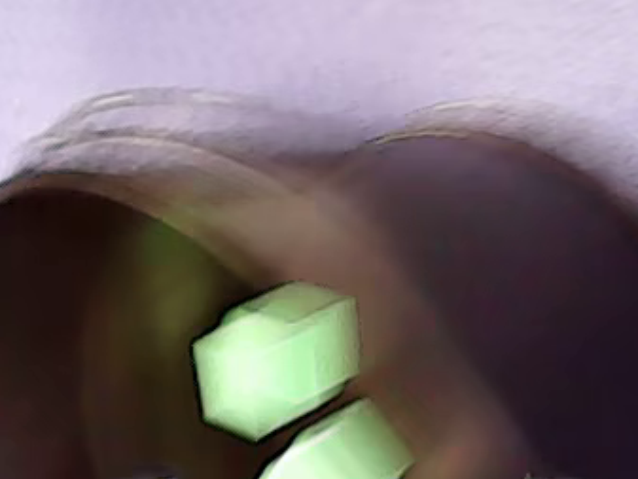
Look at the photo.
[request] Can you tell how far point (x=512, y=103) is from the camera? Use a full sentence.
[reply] The depth of point (x=512, y=103) is 0.201 metres.
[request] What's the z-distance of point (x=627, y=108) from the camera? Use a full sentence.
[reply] Measured from the camera, point (x=627, y=108) is 0.183 metres away.
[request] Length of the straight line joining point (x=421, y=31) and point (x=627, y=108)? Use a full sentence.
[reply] distance from point (x=421, y=31) to point (x=627, y=108) is roughly 0.050 metres
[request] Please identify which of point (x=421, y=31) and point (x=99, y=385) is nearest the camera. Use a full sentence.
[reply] Of point (x=421, y=31) and point (x=99, y=385), nearest the camera position is point (x=421, y=31).
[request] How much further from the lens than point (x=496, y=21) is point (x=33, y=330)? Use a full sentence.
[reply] Compared with point (x=496, y=21), point (x=33, y=330) is farther from the lens by 0.059 metres.
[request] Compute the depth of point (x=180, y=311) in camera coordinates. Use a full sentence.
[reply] From the lens, point (x=180, y=311) is about 0.270 metres away.
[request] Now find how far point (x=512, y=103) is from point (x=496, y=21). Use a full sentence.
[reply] The actual distance between point (x=496, y=21) and point (x=512, y=103) is close to 0.017 metres.
